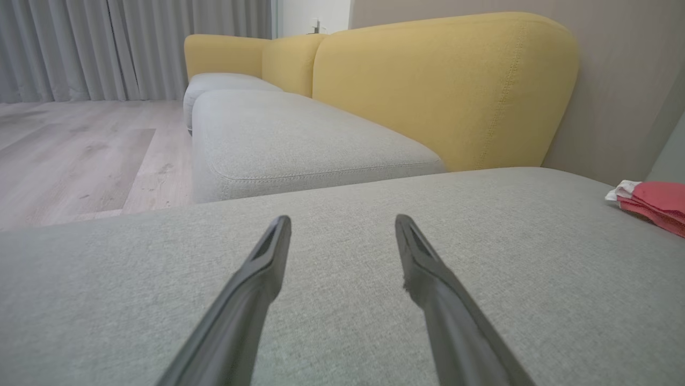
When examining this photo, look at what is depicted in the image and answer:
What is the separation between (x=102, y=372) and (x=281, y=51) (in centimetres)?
214.4

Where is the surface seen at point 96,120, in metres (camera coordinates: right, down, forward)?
(-1.904, -0.566, 1.977)

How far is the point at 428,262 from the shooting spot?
3.11 inches

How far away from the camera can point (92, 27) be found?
96.69 inches

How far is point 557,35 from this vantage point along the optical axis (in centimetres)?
58.0

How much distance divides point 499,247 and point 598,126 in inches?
28.60

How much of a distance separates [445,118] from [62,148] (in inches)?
77.71

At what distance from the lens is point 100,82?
2664 millimetres

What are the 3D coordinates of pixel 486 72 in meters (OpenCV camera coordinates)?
(0.335, -0.281, 0.612)

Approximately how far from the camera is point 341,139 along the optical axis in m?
0.610

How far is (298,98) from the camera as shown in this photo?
1.234 meters

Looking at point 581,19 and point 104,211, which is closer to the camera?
point 581,19

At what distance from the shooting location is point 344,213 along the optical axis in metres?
0.266

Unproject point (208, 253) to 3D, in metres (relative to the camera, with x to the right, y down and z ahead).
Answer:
(-0.101, 0.045, 0.194)

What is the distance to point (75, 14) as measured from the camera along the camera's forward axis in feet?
7.765

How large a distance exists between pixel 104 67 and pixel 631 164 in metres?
3.939

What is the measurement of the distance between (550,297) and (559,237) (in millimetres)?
106

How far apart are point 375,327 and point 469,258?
107mm

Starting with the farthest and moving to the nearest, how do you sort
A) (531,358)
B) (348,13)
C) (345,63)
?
(348,13) > (345,63) > (531,358)

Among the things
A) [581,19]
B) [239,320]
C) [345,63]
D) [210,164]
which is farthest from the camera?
[345,63]

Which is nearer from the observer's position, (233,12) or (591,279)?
(591,279)

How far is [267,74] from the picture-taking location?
2306mm
